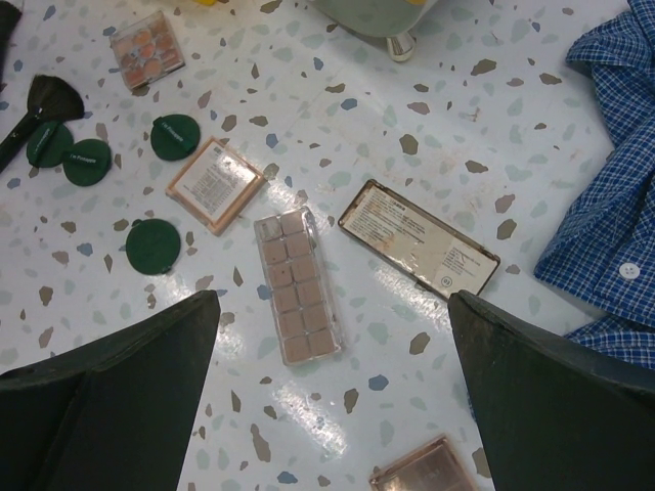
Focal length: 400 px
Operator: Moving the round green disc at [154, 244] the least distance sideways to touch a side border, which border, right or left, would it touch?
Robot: Left
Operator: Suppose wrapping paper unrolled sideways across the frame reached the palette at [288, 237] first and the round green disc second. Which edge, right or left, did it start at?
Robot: Right
